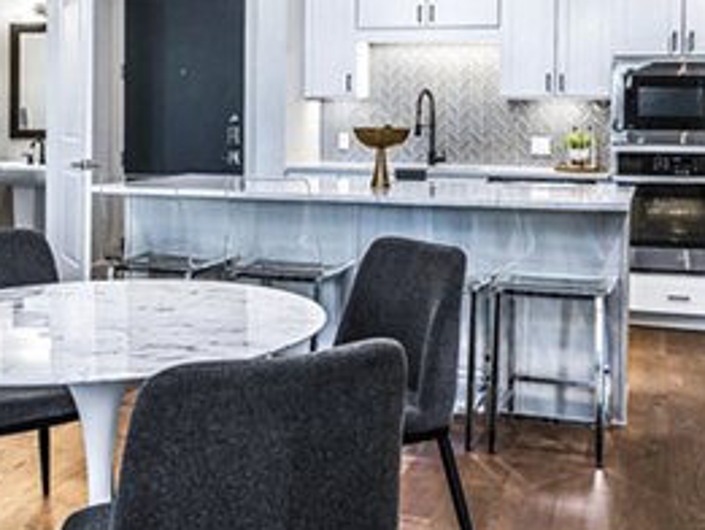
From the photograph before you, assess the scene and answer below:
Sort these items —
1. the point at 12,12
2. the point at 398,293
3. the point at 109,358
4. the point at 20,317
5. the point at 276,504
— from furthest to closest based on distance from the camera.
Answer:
the point at 12,12 → the point at 398,293 → the point at 20,317 → the point at 109,358 → the point at 276,504

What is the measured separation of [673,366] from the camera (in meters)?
5.11

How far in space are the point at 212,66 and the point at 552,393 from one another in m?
3.67

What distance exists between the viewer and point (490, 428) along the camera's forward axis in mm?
3759

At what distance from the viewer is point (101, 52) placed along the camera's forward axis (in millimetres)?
7182

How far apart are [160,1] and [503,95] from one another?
2.39m

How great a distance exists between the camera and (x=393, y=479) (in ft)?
5.18

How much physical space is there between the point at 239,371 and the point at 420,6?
17.7 ft

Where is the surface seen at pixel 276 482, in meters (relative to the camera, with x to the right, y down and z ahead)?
(-0.10, 0.29, 1.44)

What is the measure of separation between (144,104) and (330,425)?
5.93m

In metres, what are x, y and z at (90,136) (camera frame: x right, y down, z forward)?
(-1.44, -0.71, 5.80)

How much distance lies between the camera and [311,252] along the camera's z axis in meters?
4.41

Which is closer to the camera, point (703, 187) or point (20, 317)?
point (20, 317)

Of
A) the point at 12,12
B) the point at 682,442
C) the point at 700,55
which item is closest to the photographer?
the point at 682,442

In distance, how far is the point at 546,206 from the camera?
3.77 metres

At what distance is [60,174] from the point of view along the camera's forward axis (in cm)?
607

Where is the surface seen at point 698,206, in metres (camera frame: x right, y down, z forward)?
(1.91, -0.32, 5.82)

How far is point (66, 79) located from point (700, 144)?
3585mm

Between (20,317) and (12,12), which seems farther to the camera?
(12,12)

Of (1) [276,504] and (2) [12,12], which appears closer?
(1) [276,504]

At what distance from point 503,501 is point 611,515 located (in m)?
0.33

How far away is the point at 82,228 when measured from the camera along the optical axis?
5.85 meters

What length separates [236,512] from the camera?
1434 mm
